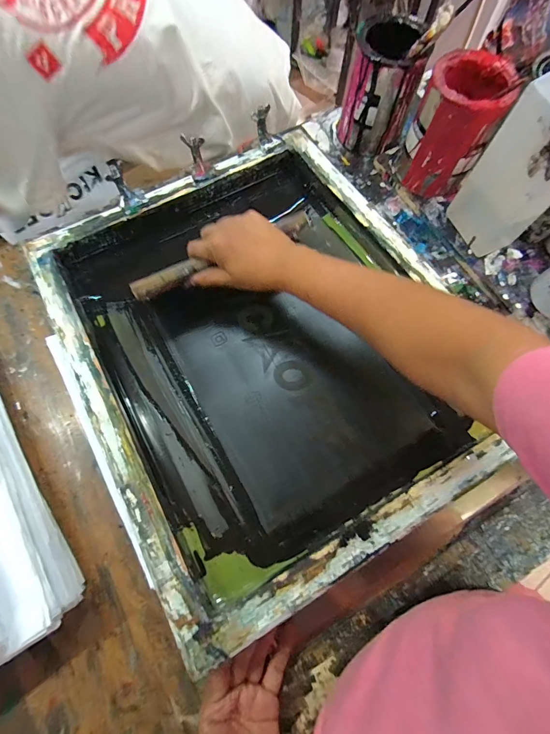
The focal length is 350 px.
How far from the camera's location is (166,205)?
0.526 meters

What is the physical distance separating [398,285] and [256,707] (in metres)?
0.440

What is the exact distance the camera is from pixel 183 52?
1.780 feet

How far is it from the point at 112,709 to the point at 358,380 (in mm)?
444

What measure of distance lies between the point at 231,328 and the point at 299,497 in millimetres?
236

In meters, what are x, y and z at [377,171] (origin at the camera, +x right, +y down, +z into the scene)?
(0.174, -0.333, 0.596)

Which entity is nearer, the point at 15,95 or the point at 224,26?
the point at 15,95

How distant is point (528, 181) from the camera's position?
1.344ft

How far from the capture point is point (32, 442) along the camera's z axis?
0.445m

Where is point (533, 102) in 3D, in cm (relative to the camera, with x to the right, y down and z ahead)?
(27.7, -28.3, 37.6)

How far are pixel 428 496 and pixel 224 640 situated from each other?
234 millimetres

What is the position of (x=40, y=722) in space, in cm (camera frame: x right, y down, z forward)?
(-24.1, 36.5, 36.0)

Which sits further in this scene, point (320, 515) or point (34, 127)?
point (34, 127)

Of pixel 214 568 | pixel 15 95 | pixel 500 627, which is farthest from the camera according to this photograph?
pixel 15 95

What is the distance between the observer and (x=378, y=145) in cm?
59.2

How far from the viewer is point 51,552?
383mm

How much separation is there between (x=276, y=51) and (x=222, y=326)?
59.2 centimetres

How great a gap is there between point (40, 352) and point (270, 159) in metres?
0.453

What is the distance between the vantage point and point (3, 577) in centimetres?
36.0

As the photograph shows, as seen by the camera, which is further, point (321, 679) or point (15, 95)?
point (15, 95)

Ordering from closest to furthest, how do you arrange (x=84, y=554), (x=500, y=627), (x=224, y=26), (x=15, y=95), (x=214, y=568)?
1. (x=500, y=627)
2. (x=214, y=568)
3. (x=84, y=554)
4. (x=15, y=95)
5. (x=224, y=26)

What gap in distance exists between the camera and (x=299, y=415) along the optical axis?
0.435m

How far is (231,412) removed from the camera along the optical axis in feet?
1.444
